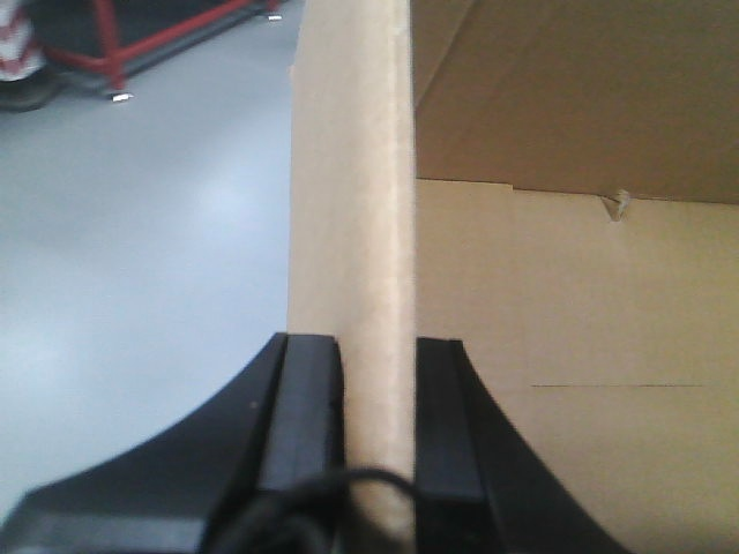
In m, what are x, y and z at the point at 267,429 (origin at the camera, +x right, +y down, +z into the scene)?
(-0.013, 0.027, 0.084)

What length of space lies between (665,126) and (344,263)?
275mm

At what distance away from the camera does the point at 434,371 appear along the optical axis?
3.90 inches

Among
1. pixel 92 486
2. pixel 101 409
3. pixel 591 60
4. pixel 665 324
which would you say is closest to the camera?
pixel 92 486

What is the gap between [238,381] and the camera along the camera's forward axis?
93 mm

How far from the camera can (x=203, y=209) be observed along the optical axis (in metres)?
1.588

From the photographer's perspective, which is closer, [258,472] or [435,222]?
[258,472]

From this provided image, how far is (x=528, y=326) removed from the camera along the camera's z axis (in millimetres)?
348

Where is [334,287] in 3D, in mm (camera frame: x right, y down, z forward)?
(-5, 9, 129)

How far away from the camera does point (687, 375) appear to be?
1.183ft

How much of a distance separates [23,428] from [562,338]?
1.153 meters

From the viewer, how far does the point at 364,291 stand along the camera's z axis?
104 mm

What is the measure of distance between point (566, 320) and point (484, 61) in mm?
175

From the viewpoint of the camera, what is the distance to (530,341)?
34.5 centimetres

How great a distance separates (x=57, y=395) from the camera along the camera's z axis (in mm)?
1135

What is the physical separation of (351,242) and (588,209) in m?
0.322

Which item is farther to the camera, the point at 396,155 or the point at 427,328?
the point at 427,328

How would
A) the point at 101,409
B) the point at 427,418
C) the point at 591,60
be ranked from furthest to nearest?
the point at 101,409 > the point at 591,60 > the point at 427,418

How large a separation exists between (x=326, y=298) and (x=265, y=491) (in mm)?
65

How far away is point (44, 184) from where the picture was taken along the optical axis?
1.807 metres

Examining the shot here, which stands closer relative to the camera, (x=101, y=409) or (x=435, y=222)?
(x=435, y=222)

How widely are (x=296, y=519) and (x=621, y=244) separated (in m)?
0.371

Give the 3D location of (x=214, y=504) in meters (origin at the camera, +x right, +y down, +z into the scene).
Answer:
(-0.015, 0.027, 0.061)
